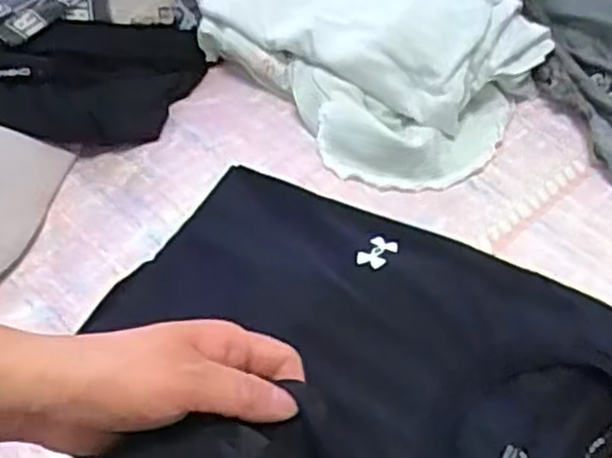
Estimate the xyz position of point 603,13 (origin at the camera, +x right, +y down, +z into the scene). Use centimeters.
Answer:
(27.5, -19.9, 68.0)

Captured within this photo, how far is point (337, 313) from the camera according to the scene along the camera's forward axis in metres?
0.538

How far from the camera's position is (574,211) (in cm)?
62.8

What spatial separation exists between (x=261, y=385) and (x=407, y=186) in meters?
0.332

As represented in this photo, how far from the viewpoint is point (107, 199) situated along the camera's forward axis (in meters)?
0.654

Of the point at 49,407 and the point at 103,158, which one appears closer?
the point at 49,407

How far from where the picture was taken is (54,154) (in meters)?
0.649

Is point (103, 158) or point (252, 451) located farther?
point (103, 158)

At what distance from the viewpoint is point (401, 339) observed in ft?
1.709

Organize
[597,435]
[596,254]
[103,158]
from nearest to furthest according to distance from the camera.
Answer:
[597,435]
[596,254]
[103,158]

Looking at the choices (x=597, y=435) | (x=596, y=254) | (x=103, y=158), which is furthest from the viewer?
(x=103, y=158)

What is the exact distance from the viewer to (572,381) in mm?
491

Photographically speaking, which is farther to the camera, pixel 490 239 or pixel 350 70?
pixel 350 70

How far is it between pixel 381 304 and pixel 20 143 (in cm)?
33.4

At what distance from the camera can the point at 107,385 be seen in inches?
13.10

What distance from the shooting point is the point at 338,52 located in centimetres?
68.1

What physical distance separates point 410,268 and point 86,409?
0.939 feet

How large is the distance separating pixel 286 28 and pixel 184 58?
0.107 metres

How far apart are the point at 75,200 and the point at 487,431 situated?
0.394 meters

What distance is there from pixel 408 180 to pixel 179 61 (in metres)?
0.250

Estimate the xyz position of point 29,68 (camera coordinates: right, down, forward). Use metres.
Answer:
(-0.230, -0.133, 0.637)

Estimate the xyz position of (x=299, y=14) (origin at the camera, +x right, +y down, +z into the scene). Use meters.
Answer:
(-0.005, -0.197, 0.690)

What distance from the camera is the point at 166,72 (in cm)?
70.6
